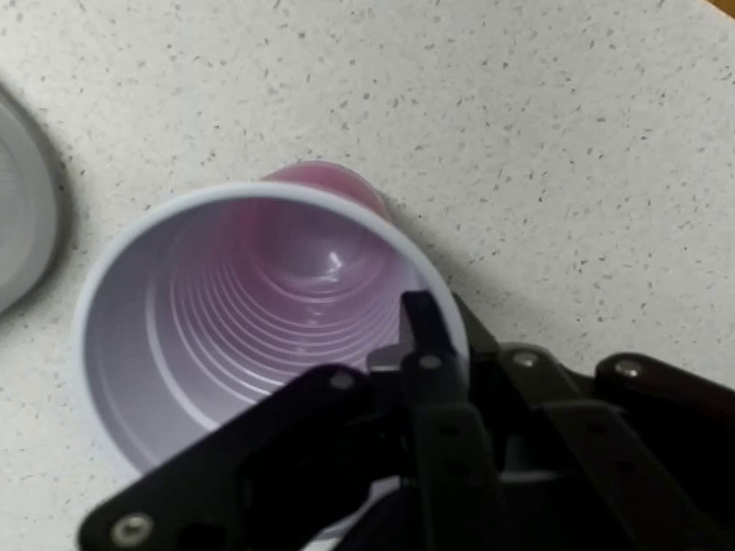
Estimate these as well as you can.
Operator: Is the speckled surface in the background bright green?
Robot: No, it's whitish grey.
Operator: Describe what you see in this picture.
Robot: A black gripper holds the rim of a pale purple plastic cup, with something pink behind its base, over a light speckled surface with part of a grey rounded object at the left.
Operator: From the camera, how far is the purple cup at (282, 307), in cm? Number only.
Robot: 23.9
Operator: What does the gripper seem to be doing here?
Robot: Gripping a cup by its rim
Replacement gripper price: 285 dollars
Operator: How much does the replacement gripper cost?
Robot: The replacement gripper costs 285 dollars.
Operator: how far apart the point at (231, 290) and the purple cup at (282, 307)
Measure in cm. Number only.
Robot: 2.4
